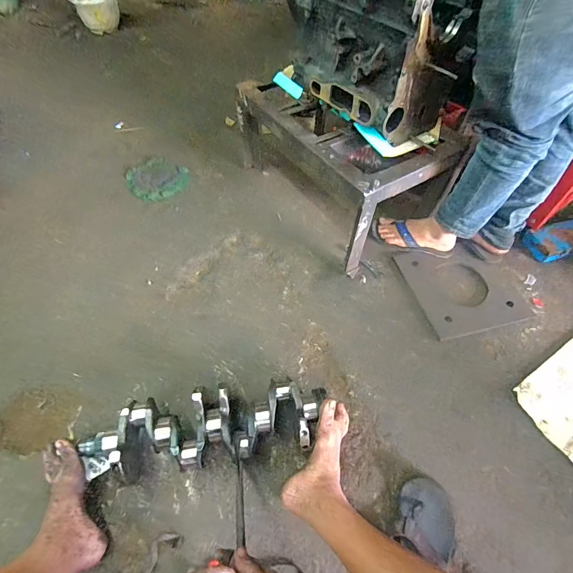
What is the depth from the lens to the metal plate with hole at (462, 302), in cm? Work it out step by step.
Edges: (393, 255), (532, 315)
Physical size across the view ≈ 45.2 cm
Apparent size = √((532 − 393)² + (315 − 255)²) = 151 px
Focal length ≈ 350 px
Depth = focal length × physical size / apparent size = 350 × 45.2 / 151 = 104.8 cm
